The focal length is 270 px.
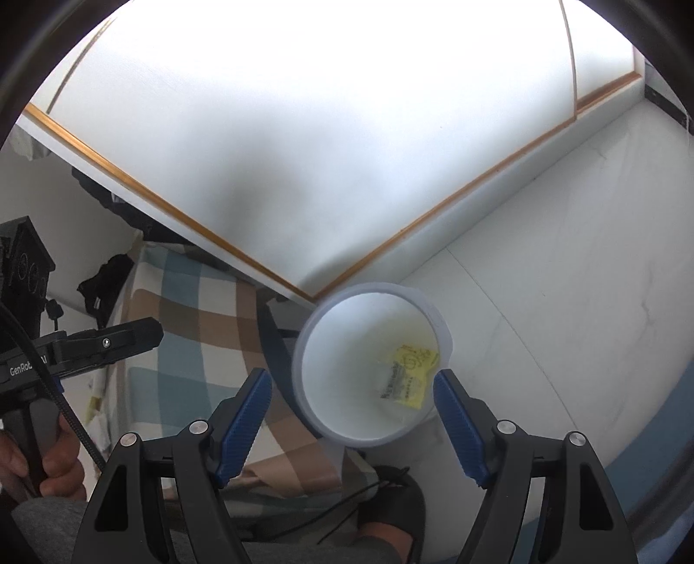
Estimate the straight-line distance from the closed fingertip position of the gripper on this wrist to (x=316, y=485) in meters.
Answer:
0.146

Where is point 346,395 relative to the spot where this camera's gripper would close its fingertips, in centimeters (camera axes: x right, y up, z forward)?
(-1.3, -11.3, 27.7)

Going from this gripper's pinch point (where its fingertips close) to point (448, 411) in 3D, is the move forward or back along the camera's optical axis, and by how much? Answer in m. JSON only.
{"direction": "back", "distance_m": 0.040}

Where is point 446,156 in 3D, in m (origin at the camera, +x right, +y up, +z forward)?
(0.148, 0.229, 0.362)

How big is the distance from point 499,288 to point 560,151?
410mm

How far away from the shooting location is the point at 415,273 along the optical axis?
0.557 m

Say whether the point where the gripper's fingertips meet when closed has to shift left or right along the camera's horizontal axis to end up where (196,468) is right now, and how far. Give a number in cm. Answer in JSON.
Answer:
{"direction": "left", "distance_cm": 4.3}

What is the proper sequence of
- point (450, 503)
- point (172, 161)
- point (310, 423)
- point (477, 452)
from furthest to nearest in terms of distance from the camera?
point (450, 503) → point (310, 423) → point (172, 161) → point (477, 452)

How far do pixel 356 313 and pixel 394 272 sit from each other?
7.45 inches

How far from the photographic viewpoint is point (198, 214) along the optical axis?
284mm

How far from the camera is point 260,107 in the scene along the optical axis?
0.220 m

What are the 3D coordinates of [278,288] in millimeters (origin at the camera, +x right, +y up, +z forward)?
(-127, 22, 440)

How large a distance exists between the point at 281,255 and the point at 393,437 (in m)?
0.300

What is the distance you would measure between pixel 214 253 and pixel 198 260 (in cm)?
9.2

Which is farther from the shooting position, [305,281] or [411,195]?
[305,281]

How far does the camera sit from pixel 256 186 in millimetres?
294

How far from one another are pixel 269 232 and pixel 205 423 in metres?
0.325

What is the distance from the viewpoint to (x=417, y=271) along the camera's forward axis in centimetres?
55.5

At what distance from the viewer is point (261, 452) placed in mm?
219

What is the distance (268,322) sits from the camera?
1.534ft

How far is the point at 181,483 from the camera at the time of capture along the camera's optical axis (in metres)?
0.045

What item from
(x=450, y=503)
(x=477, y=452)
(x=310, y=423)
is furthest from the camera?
(x=450, y=503)

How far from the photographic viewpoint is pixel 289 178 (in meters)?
0.306

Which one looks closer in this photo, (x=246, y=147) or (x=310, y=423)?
(x=246, y=147)

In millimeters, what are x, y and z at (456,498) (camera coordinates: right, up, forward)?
(181, -348, 353)

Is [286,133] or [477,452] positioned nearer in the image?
[477,452]

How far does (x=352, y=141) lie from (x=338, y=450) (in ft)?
1.225
